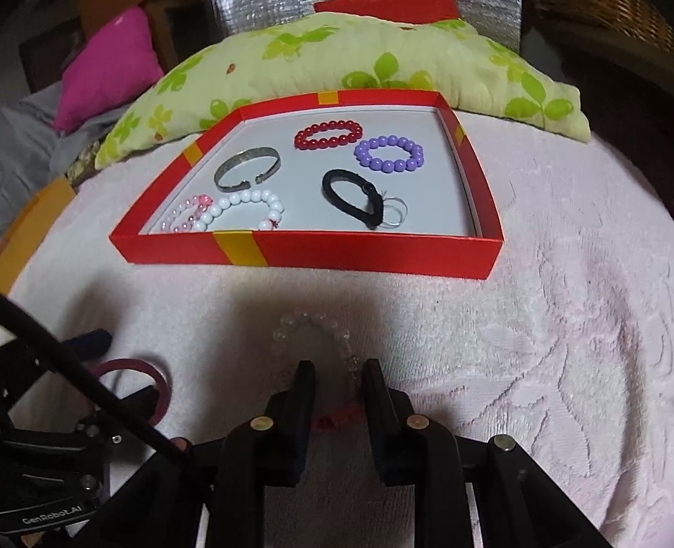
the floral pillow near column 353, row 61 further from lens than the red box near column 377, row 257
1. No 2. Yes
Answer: 2
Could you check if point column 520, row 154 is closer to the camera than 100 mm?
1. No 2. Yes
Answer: 1
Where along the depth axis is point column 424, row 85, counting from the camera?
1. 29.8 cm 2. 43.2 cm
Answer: 1
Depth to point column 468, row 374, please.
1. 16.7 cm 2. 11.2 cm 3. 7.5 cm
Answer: 2
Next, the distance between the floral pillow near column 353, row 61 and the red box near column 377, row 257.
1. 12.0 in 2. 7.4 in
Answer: 1
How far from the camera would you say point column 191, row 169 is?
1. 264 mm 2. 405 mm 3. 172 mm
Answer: 1
